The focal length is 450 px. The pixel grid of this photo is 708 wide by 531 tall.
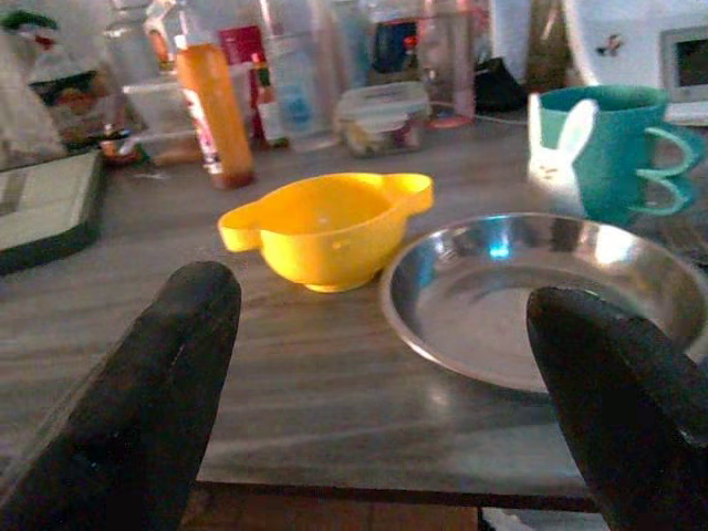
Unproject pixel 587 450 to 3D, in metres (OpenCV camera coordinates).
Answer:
(0.041, 0.033, 0.079)

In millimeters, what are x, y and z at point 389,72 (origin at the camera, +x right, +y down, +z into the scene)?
(50, -293, 686)

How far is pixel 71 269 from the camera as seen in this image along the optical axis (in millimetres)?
391

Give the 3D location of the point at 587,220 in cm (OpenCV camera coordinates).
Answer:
(14.1, -2.6, 27.4)

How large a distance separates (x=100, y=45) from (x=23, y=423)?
26.92 inches

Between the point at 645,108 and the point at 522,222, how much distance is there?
0.091 metres

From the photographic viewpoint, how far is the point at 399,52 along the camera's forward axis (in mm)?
662

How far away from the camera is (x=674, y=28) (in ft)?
1.524

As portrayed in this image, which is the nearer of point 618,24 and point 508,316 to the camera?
point 508,316

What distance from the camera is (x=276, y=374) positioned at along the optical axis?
9.54 inches

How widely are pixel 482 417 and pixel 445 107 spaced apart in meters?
0.500

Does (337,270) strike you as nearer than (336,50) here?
Yes

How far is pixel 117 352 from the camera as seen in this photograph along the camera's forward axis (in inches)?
2.56

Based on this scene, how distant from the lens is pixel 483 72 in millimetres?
619

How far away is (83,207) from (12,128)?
510 mm

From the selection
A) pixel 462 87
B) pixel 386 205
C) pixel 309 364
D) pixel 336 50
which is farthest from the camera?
pixel 336 50

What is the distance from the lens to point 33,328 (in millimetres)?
317

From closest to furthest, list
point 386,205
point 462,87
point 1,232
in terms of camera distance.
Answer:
1. point 386,205
2. point 1,232
3. point 462,87

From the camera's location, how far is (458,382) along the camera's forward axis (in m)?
0.219

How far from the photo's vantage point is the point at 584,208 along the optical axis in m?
0.282

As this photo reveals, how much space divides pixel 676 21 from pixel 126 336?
0.601 m

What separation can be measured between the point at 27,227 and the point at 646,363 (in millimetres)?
526

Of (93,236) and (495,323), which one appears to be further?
(93,236)
